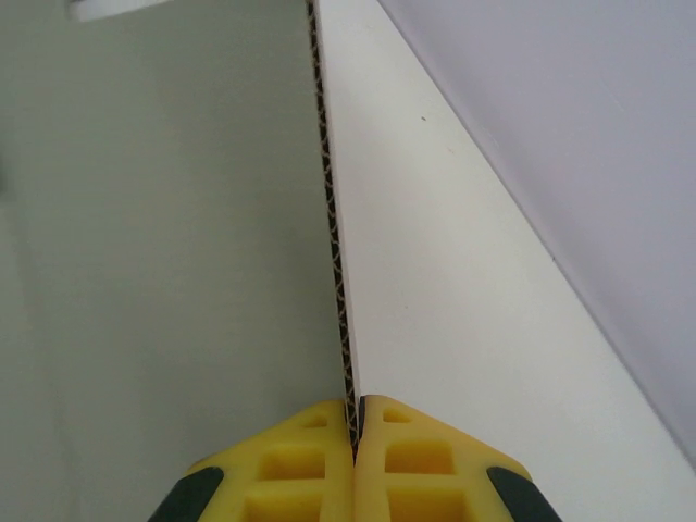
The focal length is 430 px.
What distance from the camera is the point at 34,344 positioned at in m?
0.118

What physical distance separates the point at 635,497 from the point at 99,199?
450 millimetres

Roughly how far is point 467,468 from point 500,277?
34.3 cm

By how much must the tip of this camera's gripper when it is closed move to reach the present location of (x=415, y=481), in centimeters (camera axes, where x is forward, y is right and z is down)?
(-3.3, 0.8, -0.4)

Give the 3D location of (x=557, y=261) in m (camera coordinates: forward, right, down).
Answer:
(0.441, 0.216, 0.001)

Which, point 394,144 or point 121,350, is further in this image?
point 394,144

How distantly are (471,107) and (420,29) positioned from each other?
0.102 meters

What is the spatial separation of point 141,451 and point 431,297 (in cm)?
25.1

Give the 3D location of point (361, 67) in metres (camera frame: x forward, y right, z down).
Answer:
(0.403, 0.011, -0.183)

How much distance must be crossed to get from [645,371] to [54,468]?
499 mm

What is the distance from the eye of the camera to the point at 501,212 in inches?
16.70

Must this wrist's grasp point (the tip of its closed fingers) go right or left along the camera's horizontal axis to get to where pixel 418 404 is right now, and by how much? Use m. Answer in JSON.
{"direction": "right", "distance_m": 0.045}

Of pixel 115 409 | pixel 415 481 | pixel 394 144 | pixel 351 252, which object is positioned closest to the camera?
pixel 415 481

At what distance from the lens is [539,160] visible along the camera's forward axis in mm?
428

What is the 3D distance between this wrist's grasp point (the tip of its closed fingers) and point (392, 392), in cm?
20.0

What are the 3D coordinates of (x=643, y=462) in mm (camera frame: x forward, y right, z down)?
(380, 265, 183)

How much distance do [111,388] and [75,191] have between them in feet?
0.187

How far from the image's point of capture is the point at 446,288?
1.133ft

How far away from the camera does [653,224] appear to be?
37.9 cm

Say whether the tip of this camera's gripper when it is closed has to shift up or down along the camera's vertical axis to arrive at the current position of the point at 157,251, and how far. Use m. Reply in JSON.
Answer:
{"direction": "up", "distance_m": 0.038}

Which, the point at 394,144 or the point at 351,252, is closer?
the point at 351,252

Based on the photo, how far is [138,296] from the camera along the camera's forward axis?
4.67 inches

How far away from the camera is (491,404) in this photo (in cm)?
32.1

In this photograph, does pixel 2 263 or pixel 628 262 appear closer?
pixel 2 263

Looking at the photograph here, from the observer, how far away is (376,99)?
39.7 centimetres

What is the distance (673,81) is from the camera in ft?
1.098

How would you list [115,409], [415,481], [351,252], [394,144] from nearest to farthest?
[415,481] < [115,409] < [351,252] < [394,144]
